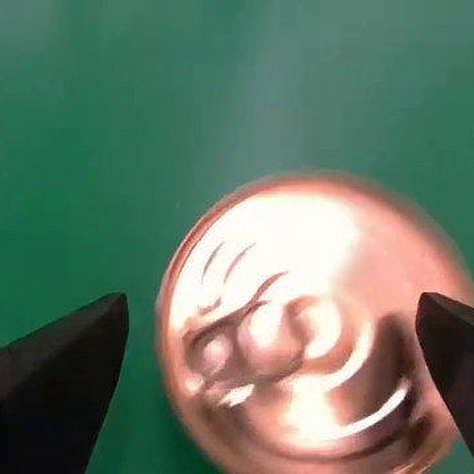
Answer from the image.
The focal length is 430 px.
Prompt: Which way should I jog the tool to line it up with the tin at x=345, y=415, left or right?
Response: Right.

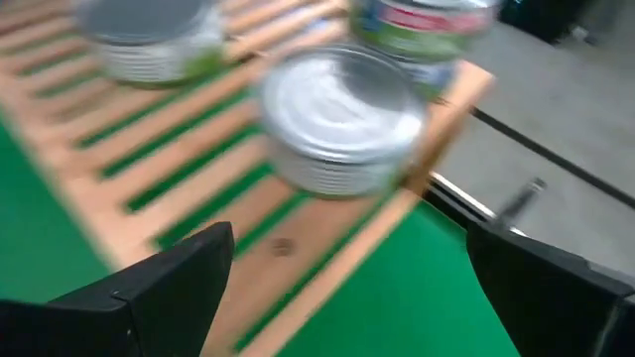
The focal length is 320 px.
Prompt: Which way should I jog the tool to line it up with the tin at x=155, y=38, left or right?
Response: Left.

